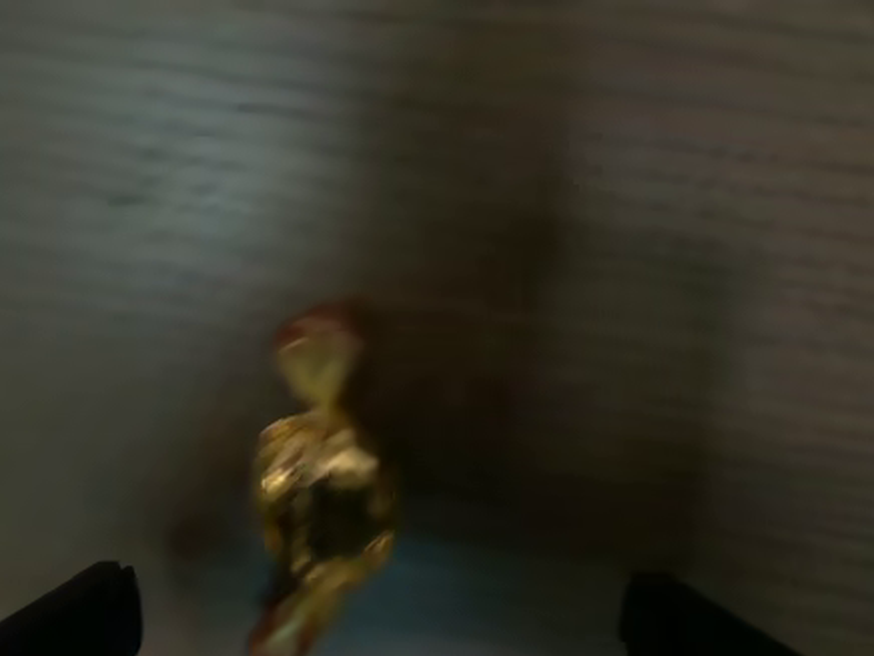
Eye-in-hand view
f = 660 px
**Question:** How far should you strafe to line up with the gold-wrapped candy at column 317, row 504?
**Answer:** left: 1.0 centimeters

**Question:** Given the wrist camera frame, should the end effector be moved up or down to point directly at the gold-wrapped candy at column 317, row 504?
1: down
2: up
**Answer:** 2

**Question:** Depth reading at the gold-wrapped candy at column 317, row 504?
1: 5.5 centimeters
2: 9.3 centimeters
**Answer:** 2

